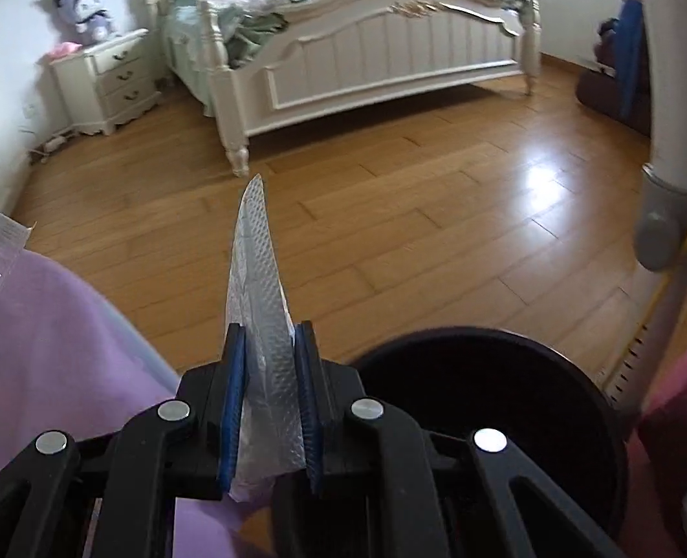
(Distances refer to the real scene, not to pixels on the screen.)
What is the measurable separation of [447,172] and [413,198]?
228 millimetres

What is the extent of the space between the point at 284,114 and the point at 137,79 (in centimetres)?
150.4

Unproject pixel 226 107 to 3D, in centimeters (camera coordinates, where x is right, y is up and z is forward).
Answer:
(-40.5, 61.2, 128.1)

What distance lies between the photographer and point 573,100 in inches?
79.53

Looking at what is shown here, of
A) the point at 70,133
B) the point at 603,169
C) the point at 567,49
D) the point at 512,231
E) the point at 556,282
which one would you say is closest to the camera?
the point at 556,282

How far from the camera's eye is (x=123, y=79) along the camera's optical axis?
6.744ft

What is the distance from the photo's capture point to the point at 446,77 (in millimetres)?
1727

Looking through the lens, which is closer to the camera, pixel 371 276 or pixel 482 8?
pixel 371 276

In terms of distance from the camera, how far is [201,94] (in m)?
1.684

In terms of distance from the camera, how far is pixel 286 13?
119.6cm

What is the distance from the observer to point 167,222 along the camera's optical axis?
1.279 metres

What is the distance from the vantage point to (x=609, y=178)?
133.9cm

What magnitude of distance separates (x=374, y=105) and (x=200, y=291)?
1.446 metres

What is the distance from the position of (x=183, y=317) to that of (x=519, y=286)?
862 mm

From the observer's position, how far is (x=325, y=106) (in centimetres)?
151.4

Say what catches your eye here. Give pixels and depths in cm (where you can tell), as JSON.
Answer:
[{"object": "black bin", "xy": [505, 375], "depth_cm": 33.2}, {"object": "white post", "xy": [675, 64]}, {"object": "white bed", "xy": [344, 52], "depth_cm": 140.9}, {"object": "wooden floor", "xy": [409, 207], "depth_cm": 125.0}, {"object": "nightstand", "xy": [104, 78], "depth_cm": 191.5}, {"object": "white embossed wrapper", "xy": [256, 272]}]

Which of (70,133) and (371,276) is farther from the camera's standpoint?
(70,133)

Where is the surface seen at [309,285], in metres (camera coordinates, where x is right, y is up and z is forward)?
(-0.086, -0.016, 1.016)
